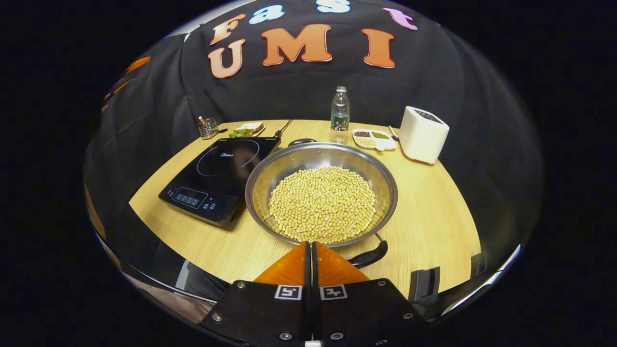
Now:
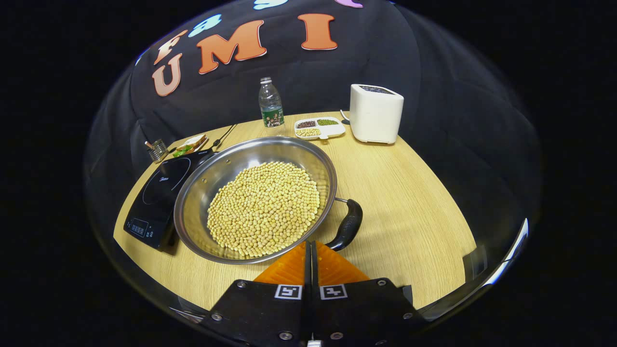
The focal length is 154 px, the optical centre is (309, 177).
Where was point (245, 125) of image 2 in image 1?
[302, 122]
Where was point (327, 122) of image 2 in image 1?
[380, 135]
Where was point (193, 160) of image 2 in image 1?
[261, 144]
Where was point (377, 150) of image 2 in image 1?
[419, 167]
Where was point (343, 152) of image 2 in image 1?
[393, 164]
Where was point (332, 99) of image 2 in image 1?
[384, 114]
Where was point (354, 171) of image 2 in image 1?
[403, 181]
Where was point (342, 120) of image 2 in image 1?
[392, 136]
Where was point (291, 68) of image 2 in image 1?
[352, 79]
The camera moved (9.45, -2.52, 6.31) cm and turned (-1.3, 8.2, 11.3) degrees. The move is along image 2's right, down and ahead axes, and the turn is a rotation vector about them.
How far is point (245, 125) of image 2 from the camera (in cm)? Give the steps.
In image 1: (302, 122)
Lens distortion: too large to triangulate
Depth ≈ 60.4 cm
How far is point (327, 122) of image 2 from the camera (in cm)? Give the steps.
In image 1: (380, 135)
Lens distortion: too large to triangulate
Depth ≈ 49.2 cm
